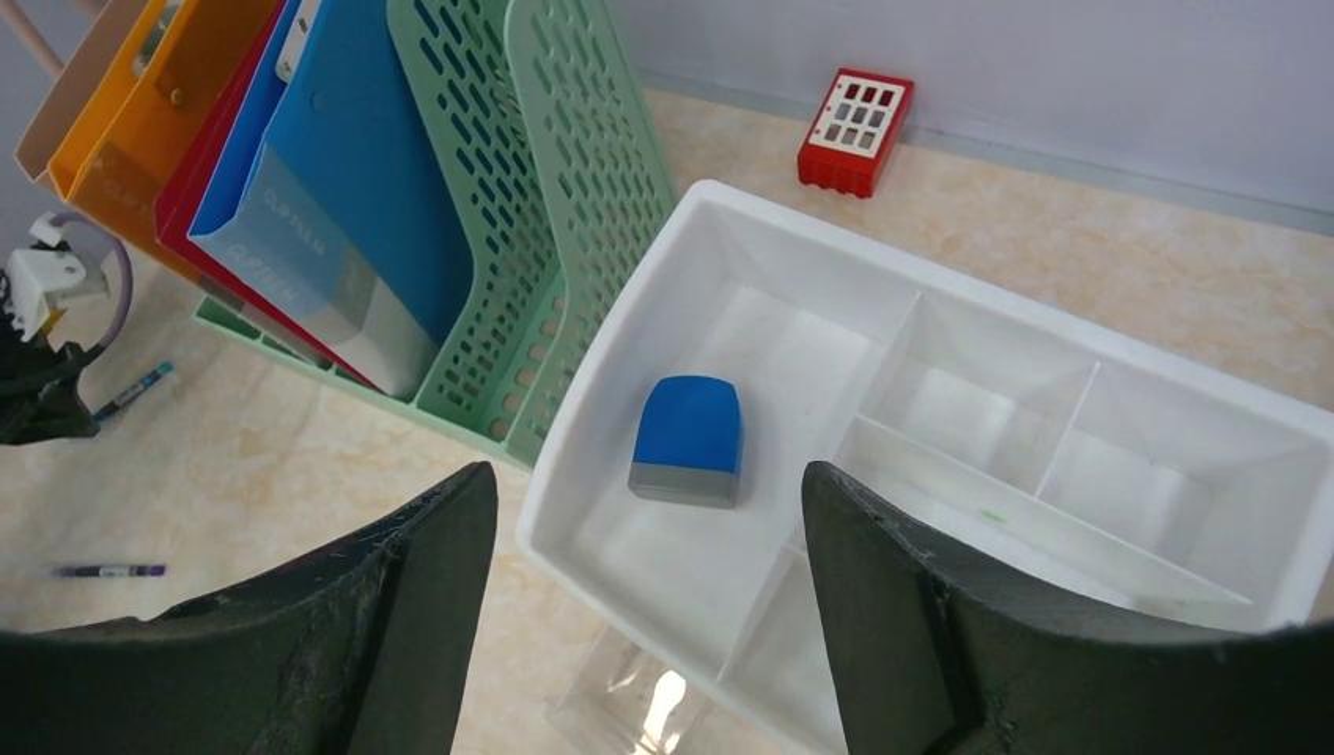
Q: Between the blue pen at pixel (154, 376) and the white organizer, which is nearer the lens?
A: white organizer
Q: Would the blue-and-grey eraser make it through a 3.1 in-wide passage? Yes or no?
A: Yes.
Q: Please determine how far apart the white organizer at pixel (1100, 460) and the blue pen at pixel (154, 376) are. Report lengths in inches. Round it. Just the number.
A: 31
